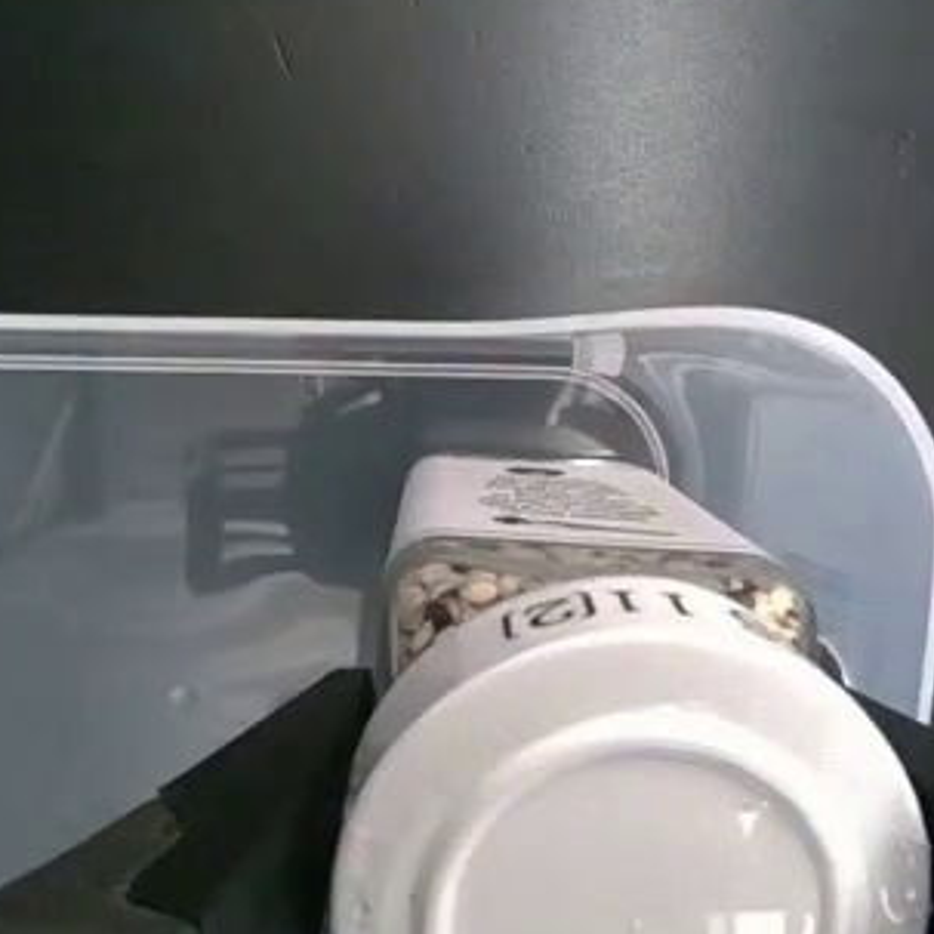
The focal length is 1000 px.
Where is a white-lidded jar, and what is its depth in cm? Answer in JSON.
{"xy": [633, 904], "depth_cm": 7.5}
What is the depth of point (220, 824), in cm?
7.0
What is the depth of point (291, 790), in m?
0.078
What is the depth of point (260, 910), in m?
0.071
